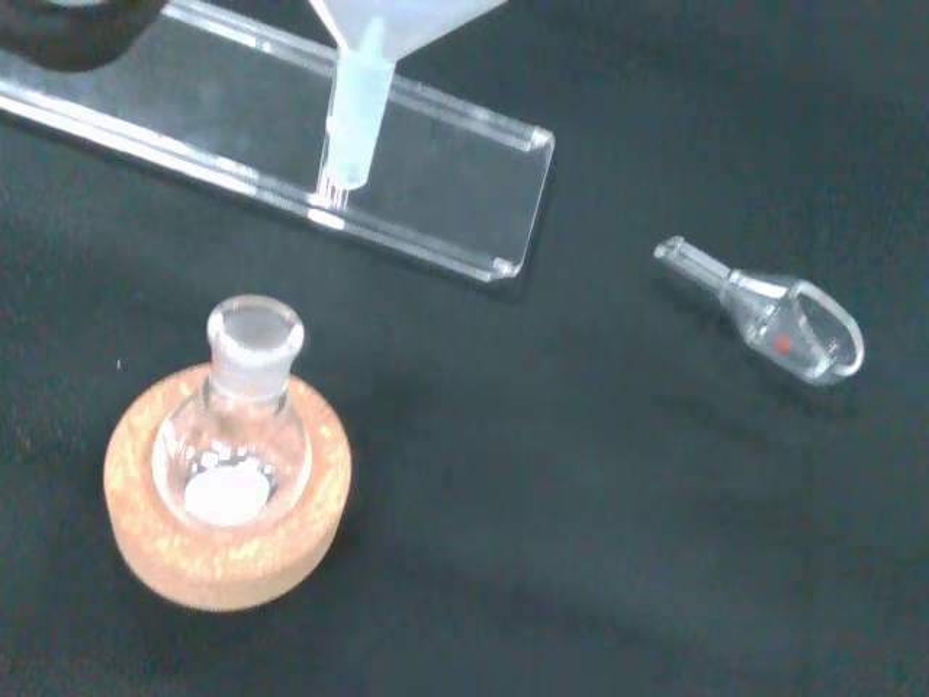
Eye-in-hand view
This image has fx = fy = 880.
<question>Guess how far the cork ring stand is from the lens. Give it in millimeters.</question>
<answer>277</answer>
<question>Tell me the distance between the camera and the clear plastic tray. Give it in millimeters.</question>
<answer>419</answer>
